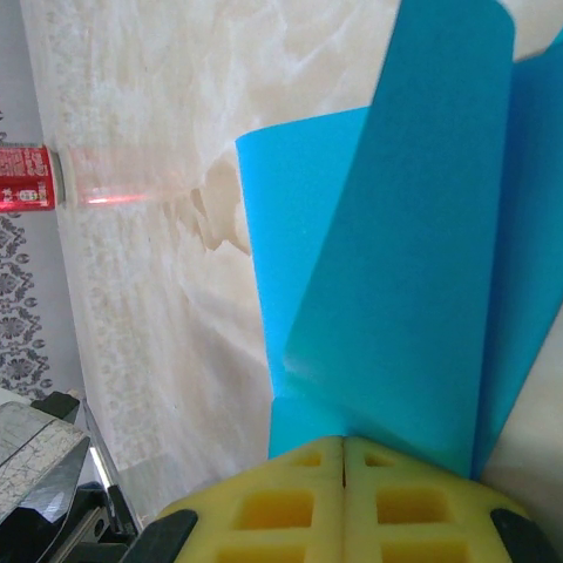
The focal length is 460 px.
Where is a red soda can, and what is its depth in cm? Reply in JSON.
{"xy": [8, 178], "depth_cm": 41.7}
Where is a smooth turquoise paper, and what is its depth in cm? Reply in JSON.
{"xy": [371, 205], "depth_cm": 7.1}
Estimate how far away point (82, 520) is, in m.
0.171
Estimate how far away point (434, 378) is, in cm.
7.2
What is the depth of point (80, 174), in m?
0.354
